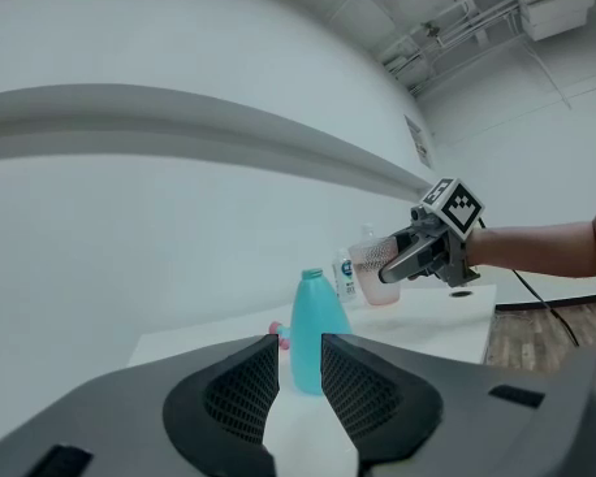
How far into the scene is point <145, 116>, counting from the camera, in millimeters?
about 538 millimeters
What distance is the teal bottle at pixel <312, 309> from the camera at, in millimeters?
about 206 millimeters
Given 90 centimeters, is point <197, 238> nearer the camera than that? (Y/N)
Y
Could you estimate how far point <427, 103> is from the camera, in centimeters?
about 201.5 centimeters
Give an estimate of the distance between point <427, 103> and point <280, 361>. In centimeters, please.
about 315.5 centimeters
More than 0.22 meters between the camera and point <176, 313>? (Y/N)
Y
